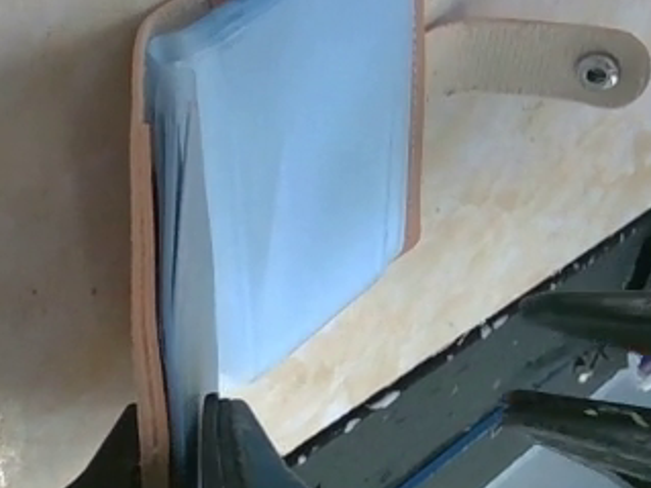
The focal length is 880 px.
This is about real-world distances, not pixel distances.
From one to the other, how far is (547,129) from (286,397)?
0.409ft

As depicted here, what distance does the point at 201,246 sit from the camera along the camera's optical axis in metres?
0.17

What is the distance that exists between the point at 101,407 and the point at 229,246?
0.162 ft

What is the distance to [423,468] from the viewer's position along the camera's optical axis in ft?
1.21

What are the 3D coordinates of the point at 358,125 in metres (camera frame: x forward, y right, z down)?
(0.206, 0.006, -0.027)

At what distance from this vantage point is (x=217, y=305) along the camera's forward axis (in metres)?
0.19

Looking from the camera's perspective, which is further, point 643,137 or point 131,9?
point 643,137

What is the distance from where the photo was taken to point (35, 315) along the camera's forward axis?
0.549ft

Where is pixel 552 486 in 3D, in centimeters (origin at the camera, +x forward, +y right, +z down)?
(54.3, 13.3, 14.6)

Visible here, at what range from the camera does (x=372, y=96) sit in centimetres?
20.6

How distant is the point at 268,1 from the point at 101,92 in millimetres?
37

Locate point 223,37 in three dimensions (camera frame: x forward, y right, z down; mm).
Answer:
(162, -19, -37)

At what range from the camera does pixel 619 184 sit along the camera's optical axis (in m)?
0.38

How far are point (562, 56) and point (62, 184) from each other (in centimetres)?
13.3

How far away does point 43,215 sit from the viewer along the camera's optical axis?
15.7 cm

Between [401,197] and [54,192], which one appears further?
[401,197]

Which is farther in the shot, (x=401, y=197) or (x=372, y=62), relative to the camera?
(x=401, y=197)

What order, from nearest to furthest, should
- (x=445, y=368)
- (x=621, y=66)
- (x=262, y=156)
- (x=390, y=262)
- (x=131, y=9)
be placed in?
(x=131, y=9)
(x=262, y=156)
(x=621, y=66)
(x=390, y=262)
(x=445, y=368)

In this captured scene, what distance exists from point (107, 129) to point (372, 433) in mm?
190

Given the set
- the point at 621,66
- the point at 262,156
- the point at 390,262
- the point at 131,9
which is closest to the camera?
the point at 131,9

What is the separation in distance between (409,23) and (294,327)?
0.248ft

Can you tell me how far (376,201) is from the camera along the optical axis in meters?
0.23

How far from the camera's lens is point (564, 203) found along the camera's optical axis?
0.35m
